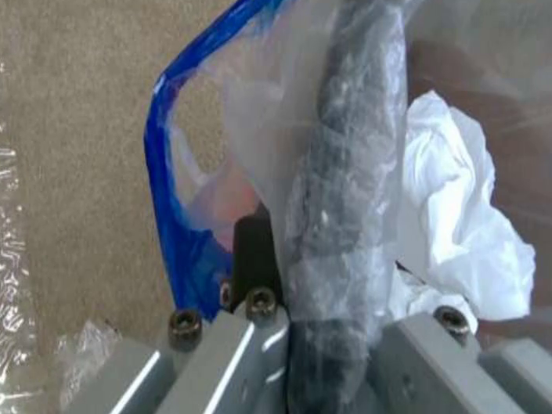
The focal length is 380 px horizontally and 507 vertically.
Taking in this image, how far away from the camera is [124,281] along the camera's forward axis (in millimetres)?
389

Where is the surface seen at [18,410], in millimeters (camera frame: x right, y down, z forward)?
(-246, 146, 347)

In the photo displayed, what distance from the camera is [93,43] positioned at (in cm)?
40.8

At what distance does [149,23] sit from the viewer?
42.8 centimetres

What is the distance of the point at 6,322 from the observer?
35.4 centimetres

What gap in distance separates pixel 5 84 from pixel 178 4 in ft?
0.65

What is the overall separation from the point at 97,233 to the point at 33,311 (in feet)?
0.27

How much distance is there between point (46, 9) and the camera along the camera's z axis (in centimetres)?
39.7

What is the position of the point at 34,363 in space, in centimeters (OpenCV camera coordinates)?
(-23.7, 11.5, 35.7)

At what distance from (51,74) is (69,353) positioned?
0.22 metres

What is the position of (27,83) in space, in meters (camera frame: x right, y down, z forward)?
(-0.262, -0.098, 0.384)

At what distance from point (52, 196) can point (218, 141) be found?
18.0 cm

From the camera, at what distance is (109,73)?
16.14 inches

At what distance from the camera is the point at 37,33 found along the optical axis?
1.287 feet

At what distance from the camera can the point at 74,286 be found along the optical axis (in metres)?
0.38

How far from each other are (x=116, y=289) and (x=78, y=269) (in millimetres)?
41

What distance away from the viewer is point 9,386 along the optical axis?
348 millimetres

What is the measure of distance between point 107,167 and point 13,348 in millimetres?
161
